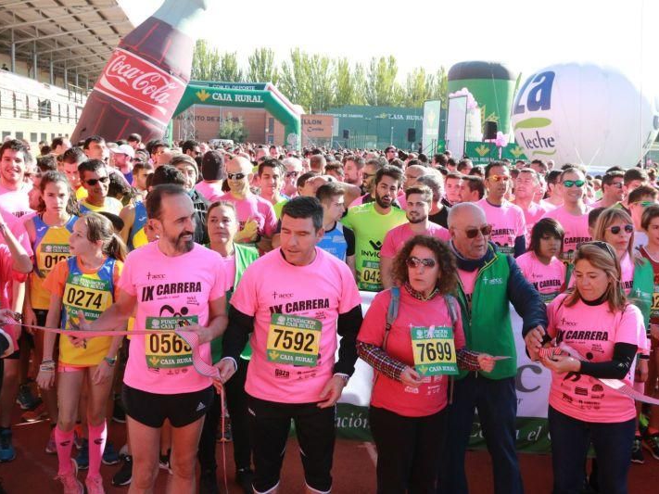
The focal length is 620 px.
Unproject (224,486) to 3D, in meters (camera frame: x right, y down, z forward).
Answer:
(-0.73, 1.66, 4.27)

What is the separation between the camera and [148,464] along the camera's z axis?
3.18m

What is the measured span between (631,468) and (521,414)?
861mm

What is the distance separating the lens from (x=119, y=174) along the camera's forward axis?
20.0ft

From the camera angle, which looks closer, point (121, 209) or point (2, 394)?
point (2, 394)

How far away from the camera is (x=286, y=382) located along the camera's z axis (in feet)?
10.4

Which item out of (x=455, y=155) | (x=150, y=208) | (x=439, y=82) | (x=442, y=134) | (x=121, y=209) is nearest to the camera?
(x=150, y=208)

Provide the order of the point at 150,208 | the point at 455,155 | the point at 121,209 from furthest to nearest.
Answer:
the point at 455,155 > the point at 121,209 > the point at 150,208

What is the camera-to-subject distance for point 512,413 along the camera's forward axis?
356cm

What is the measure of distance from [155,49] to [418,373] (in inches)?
499

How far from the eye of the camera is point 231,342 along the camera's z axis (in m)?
3.21

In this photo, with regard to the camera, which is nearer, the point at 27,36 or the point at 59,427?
the point at 59,427

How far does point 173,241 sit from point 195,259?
15cm

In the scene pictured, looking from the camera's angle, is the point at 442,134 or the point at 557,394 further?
the point at 442,134

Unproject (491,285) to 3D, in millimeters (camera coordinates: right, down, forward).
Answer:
(927, 222, 3539)

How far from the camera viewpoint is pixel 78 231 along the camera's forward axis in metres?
3.81

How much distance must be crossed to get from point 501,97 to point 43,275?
4478 cm

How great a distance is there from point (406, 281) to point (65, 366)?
2211mm

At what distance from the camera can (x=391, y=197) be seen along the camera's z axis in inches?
205

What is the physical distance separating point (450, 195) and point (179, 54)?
9.28 m

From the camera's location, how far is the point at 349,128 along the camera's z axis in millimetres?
65149

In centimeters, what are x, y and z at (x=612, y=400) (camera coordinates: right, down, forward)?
(151, 82, 331)

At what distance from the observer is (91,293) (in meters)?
3.87
